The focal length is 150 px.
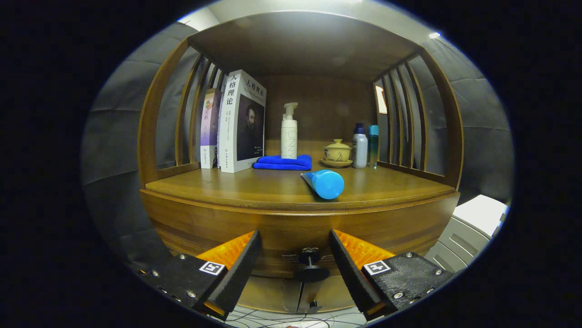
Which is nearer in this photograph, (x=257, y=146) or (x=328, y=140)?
(x=257, y=146)

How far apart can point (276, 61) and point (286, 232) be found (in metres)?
0.497

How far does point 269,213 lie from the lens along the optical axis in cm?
13.8

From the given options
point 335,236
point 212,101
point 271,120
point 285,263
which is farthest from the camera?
point 271,120

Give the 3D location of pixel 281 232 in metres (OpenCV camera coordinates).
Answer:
(-0.014, 0.073, 0.140)

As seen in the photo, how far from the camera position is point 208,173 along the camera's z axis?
10.76 inches

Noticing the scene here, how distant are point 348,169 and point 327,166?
0.062 m

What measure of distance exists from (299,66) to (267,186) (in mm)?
451

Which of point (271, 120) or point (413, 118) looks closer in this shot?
point (413, 118)

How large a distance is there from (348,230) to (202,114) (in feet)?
1.370

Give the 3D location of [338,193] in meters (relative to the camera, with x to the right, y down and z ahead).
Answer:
(0.045, 0.028, 0.150)

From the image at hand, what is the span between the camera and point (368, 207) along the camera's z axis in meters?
0.143

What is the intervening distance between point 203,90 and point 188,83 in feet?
0.282

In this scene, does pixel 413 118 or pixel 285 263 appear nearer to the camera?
pixel 285 263

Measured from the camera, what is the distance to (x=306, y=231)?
0.459ft

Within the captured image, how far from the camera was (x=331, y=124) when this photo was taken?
47.9cm

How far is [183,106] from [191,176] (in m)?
0.177

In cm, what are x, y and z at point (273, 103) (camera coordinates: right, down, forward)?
(-7.3, -26.3, 46.1)

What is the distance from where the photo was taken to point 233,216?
0.454 ft

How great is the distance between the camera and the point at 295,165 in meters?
0.339

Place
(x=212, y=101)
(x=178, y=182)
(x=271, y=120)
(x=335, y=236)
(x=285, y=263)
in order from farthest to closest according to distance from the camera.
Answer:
(x=271, y=120) → (x=212, y=101) → (x=178, y=182) → (x=285, y=263) → (x=335, y=236)

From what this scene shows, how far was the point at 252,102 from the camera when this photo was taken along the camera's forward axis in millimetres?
329

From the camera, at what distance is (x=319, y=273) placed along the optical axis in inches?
3.91
